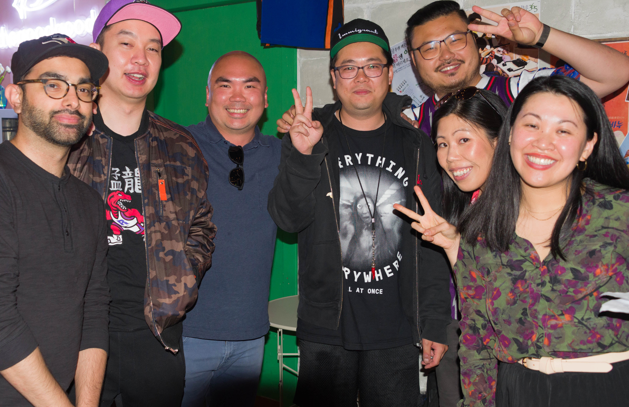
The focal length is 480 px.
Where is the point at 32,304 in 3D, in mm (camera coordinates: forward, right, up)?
(1614, -954, -341)

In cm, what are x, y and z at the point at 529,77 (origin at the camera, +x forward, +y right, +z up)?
(236, 105, 62)

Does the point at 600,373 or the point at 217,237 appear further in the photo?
the point at 217,237

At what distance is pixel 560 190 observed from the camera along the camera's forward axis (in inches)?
61.8

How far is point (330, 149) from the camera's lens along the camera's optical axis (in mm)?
2427

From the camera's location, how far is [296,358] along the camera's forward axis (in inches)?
142

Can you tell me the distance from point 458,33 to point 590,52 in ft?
1.96

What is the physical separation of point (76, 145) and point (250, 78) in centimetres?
93

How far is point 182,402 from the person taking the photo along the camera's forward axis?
2.38 metres

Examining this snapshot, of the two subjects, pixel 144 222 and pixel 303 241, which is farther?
pixel 303 241

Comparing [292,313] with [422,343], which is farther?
[292,313]

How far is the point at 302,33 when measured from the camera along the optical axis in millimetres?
3312

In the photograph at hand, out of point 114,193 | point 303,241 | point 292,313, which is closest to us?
point 114,193

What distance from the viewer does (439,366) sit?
2338 mm

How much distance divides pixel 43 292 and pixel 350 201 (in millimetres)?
1376

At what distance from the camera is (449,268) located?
236cm

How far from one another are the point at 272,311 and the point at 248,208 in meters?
0.91

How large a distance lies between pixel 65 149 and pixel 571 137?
173 cm

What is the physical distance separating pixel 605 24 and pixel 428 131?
1.04m

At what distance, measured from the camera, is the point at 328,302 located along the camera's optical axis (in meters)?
2.31

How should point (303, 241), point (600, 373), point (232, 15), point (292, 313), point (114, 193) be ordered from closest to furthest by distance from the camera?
1. point (600, 373)
2. point (114, 193)
3. point (303, 241)
4. point (292, 313)
5. point (232, 15)

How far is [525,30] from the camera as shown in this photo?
7.07 ft

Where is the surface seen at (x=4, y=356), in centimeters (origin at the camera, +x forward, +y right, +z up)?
(150, -98, -48)
